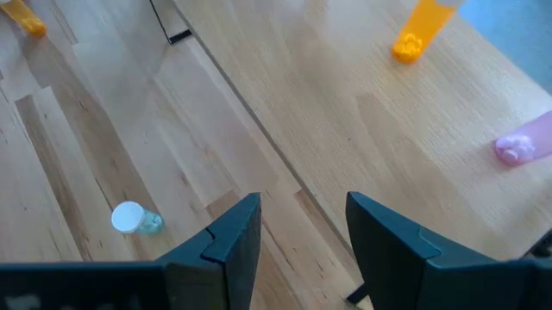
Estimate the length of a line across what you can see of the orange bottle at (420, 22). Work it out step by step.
Real size ≈ 2.0 cm
Opposite edges: (411, 15), (435, 34)
Size in the image = √((435 - 411)² + (34 - 15)²) = 31 px
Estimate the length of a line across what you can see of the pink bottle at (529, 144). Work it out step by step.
Real size ≈ 2.2 cm
Opposite edges: (520, 127), (537, 158)
Size in the image = √((537 - 520)² + (158 - 127)²) = 35 px
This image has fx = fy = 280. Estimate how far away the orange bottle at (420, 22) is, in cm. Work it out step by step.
Distance = focal length × real size / size in the image = 280 × 2.0 / 31 = 18.1 cm
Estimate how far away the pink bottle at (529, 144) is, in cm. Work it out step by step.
Distance = focal length × real size / size in the image = 280 × 2.2 / 35 = 17.6 cm
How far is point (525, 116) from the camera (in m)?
0.203
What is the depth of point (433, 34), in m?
0.189
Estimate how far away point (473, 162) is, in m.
0.189
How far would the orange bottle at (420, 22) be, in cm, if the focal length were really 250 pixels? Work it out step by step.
Distance = focal length × real size / size in the image = 250 × 2.0 / 31 = 16.1 cm
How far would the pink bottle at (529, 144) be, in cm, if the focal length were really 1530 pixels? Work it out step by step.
Distance = focal length × real size / size in the image = 1530 × 2.2 / 35 = 96.2 cm
